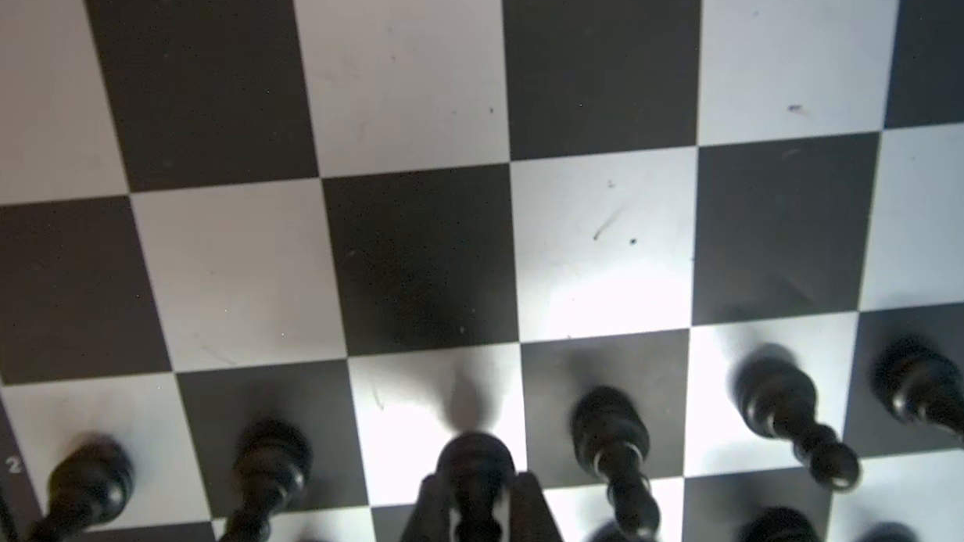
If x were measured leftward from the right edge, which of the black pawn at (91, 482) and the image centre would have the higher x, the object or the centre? the object
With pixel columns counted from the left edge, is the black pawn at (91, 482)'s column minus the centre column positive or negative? negative
